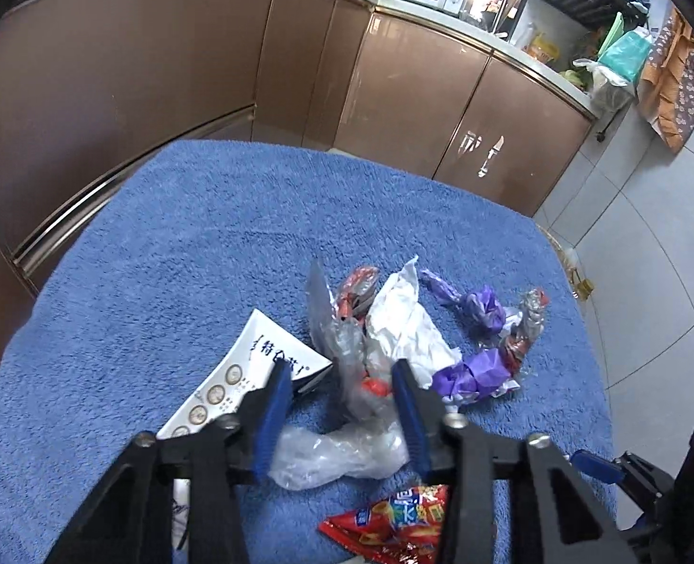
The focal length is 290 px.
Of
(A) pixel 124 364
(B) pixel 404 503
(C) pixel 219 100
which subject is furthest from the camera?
(C) pixel 219 100

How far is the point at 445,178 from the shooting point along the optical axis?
1091mm

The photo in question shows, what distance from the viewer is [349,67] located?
2.805 ft

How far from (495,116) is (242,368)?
1.119 m

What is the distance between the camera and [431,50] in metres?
0.750

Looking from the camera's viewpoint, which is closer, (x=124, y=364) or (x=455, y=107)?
(x=124, y=364)

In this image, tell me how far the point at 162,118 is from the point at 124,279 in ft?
1.073

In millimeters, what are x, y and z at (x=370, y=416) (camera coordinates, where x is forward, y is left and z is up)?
(134, -12, -67)

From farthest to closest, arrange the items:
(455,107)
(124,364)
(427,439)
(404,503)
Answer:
1. (455,107)
2. (124,364)
3. (404,503)
4. (427,439)

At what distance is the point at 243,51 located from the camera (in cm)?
40.1

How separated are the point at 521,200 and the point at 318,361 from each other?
3.899 ft

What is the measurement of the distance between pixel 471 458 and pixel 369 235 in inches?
9.17

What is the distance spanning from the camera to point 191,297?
0.188 m

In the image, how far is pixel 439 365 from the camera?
145 mm

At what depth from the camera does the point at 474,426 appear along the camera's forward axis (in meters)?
0.071

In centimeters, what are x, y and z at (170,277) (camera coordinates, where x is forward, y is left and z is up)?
(19.2, 13.4, 0.4)

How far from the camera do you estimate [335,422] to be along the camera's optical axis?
16.2 centimetres

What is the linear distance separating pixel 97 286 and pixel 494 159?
118.8cm

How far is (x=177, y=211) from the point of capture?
0.771 ft

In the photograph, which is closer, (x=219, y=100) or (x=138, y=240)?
(x=138, y=240)

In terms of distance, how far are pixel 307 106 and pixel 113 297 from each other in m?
0.818

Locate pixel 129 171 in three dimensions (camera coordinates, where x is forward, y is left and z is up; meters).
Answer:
(0.332, 0.333, 0.172)

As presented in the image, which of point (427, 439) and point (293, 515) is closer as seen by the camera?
point (427, 439)
